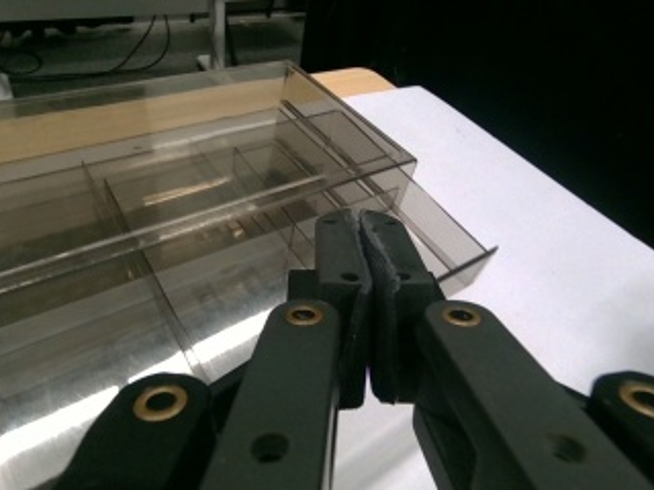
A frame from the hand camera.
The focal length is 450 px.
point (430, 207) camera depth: 24.5 cm
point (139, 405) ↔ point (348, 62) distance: 145.9 cm
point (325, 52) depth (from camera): 139.3 cm
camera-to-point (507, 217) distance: 40.6 cm
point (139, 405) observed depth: 6.0 cm
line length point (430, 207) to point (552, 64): 92.7 cm
